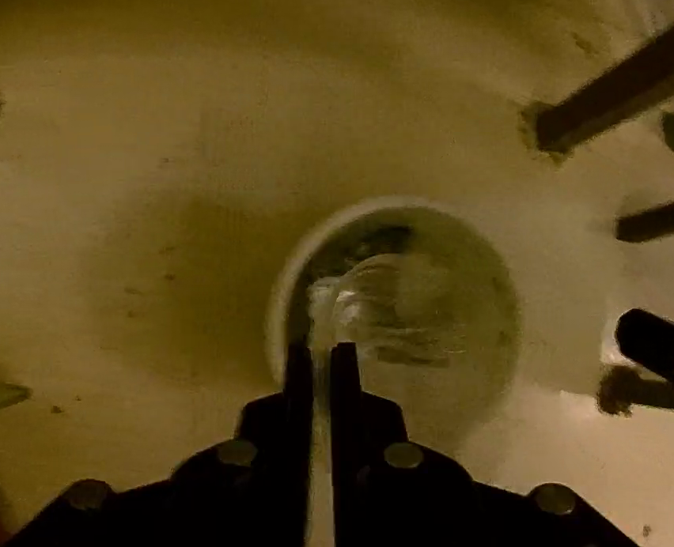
how far apart the round white bin at pixel x=284, y=297 and pixel x=9, y=379
I need it in inches. Answer in a sentence.
Answer:
A string stretched from the round white bin at pixel x=284, y=297 to pixel x=9, y=379 would measure 11.9 inches.
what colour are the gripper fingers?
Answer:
Black
Is pixel x=9, y=379 more distant from the camera than 20 inches?
Answer:
no
camera to the round white bin at pixel x=284, y=297 distance pls
I need it in inches. Answer in a sentence.
Answer:
The round white bin at pixel x=284, y=297 is at a depth of 11.7 inches.
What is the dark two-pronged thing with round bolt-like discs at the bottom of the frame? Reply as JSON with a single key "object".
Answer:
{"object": "robot gripper"}
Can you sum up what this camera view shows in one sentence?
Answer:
A black two-fingered gripper is poised over a round, pale container with something shiny and translucent inside, on a dimly lit yellowish-beige surface with several dark bars along the right side.
